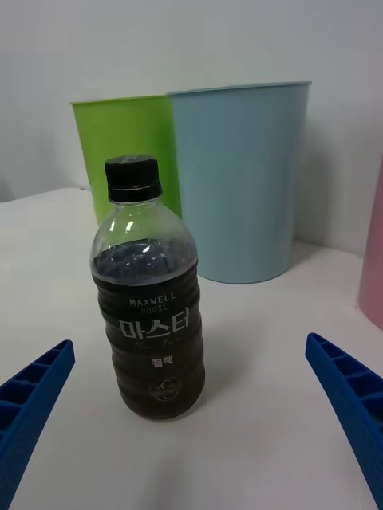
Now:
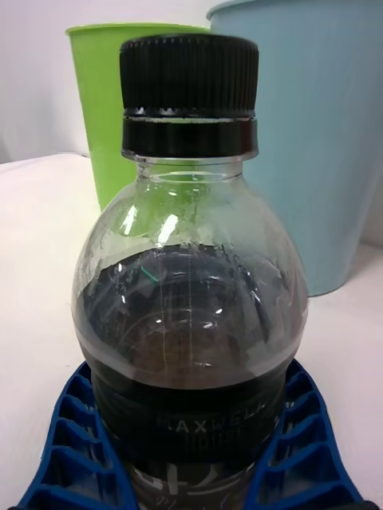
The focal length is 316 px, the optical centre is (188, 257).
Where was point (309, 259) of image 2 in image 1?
[253, 252]
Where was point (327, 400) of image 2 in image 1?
[261, 339]
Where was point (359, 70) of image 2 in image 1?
[263, 128]
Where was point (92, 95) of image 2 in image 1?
[92, 146]
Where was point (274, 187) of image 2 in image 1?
[222, 204]
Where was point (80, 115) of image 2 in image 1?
[77, 155]
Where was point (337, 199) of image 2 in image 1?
[265, 209]
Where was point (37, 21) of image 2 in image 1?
[39, 82]
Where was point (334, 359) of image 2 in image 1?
[270, 317]
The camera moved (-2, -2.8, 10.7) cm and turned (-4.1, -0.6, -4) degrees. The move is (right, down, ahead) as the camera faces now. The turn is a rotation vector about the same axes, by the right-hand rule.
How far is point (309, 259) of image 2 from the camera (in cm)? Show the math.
Match in image 1: (253, 252)
Lens distortion: small
Corrected for the turn = (253, 252) rotated by (4.1, 0.6, 4) degrees = (258, 234)
Parallax in x = 258 - 309 = -51 px
Pixels from centre = 258 - 188 = 70 px
Depth = (focal length * move right - pixels from centre * move ahead) / parallax = (316 * (-2) - 70 * 10.7) / (-51) = (-632 - 749) / (-51) = -1381 / (-51) = 27.1 cm
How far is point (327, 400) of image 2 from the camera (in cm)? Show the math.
Match in image 1: (261, 339)
Lens distortion: small
Corrected for the turn = (261, 339) rotated by (4.1, 0.6, 4) degrees = (258, 320)
Parallax in y = 320 - 400 = -80 px
Pixels from centre = 320 - 257 = 63 px
Depth = (focal length * move down - pixels from centre * move ahead) / parallax = (316 * (-2.8) - 63 * 10.7) / (-80) = (-884.8 - 674.1) / (-80) = -1558.9 / (-80) = 19.5 cm
